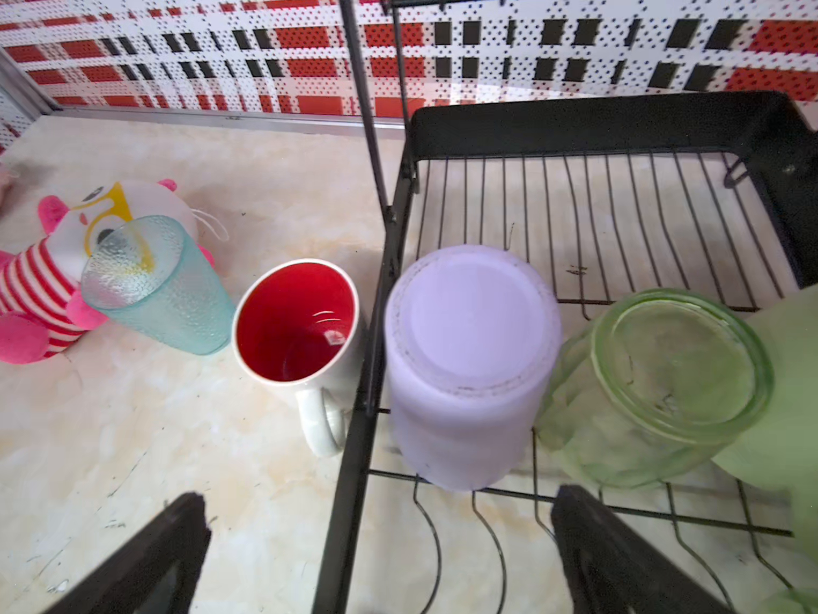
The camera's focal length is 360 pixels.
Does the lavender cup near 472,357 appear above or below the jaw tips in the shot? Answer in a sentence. The lavender cup near 472,357 appears above the jaw tips in the shot.
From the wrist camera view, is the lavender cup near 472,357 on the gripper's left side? No
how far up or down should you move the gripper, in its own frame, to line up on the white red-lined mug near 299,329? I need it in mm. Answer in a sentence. The up/down offset of the white red-lined mug near 299,329 from the tool axis, in the gripper frame, is 45 millimetres down.
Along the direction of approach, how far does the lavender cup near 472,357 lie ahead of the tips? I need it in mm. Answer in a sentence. The approach-axis offset between the TCP and the lavender cup near 472,357 is 40 millimetres.
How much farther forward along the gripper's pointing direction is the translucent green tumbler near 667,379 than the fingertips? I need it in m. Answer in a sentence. For the fingertips to be even with the translucent green tumbler near 667,379, the arm must advance 0.062 metres.
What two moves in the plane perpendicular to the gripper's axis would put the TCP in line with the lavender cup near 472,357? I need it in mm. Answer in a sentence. The alignment correction needed for the lavender cup near 472,357 in the gripper's own frame is 31 millimetres right and 22 millimetres up.
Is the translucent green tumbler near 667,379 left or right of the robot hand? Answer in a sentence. In the photo, the translucent green tumbler near 667,379 is found to the right of the gripper.
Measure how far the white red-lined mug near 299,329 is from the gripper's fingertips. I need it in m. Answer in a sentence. The gap from the gripper tips to the white red-lined mug near 299,329 is around 0.198 metres.
